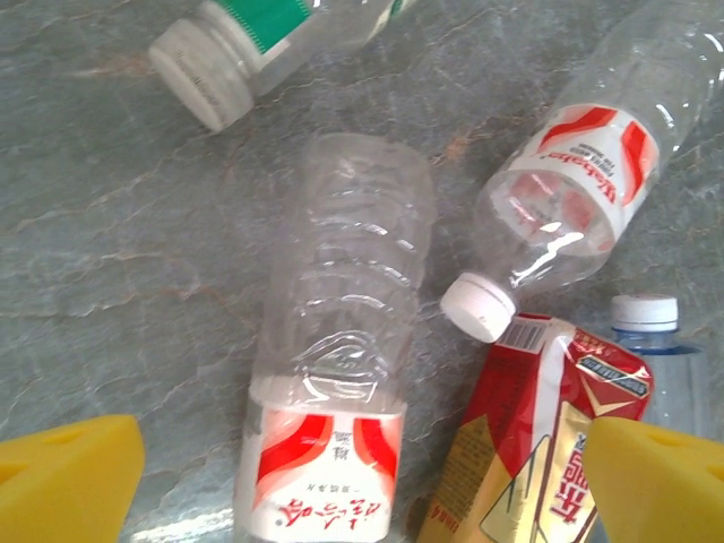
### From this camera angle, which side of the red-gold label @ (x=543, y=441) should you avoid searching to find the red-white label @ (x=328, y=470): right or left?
right

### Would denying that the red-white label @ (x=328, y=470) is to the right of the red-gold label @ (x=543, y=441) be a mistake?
no

